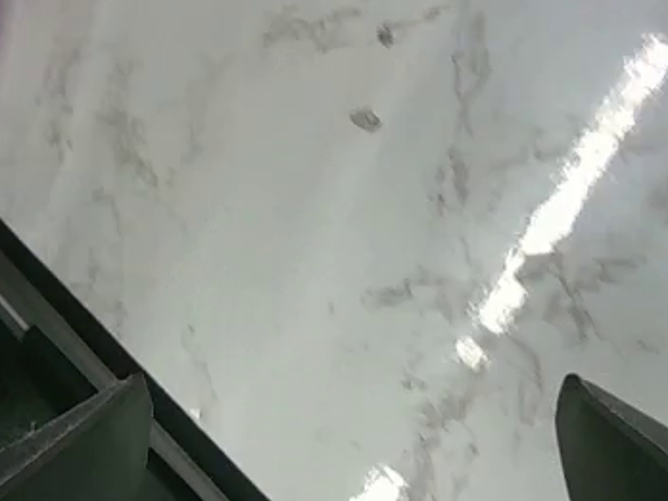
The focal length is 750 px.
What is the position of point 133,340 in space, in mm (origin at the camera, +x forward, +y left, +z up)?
(309, 82, -37)

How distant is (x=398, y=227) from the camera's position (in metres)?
0.23

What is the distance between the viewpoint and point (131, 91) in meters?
0.29

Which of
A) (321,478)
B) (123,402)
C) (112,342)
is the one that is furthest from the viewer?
(112,342)

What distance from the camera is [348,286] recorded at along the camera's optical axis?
0.24m

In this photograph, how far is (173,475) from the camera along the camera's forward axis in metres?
0.31

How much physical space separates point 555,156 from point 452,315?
0.181 feet

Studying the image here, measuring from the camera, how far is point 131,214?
30.0 cm

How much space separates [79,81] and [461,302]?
7.32 inches

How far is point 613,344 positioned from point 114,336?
0.21 metres

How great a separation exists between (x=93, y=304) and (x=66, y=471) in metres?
0.22

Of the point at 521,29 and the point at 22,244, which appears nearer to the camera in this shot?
the point at 521,29

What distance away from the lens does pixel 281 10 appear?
0.804 ft

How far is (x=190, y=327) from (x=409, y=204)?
0.356ft

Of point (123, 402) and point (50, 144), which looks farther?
point (50, 144)

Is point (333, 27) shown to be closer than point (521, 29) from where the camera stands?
No

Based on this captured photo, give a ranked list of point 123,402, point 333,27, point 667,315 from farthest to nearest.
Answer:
point 333,27, point 667,315, point 123,402

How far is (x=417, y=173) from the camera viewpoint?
0.728 feet

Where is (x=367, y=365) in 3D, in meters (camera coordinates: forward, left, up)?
(0.241, -0.011, -0.037)

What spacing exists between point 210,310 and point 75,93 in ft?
0.35

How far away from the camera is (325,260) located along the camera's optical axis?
0.25 metres

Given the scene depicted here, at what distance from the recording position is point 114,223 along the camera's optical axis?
1.007ft

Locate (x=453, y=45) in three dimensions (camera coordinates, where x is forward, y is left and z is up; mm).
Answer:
(211, -33, 57)
